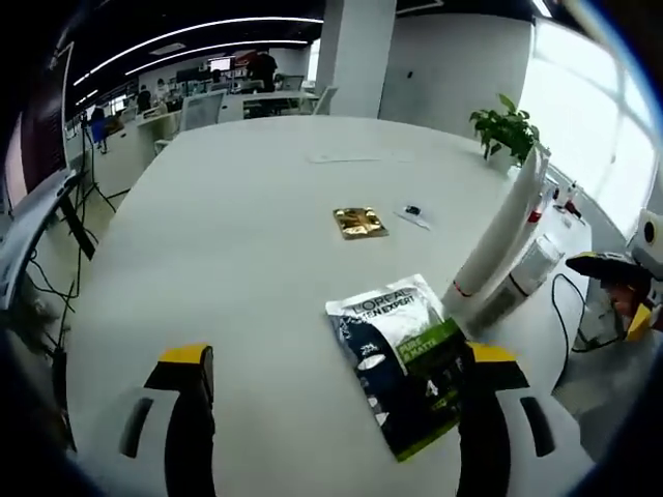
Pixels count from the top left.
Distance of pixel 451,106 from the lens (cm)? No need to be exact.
211 centimetres
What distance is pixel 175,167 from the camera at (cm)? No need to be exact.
41 centimetres
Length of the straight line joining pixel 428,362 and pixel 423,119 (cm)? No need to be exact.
333 centimetres
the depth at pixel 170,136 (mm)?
1510 millimetres
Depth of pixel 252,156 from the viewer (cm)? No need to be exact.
46 centimetres
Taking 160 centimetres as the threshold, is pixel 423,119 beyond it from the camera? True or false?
true
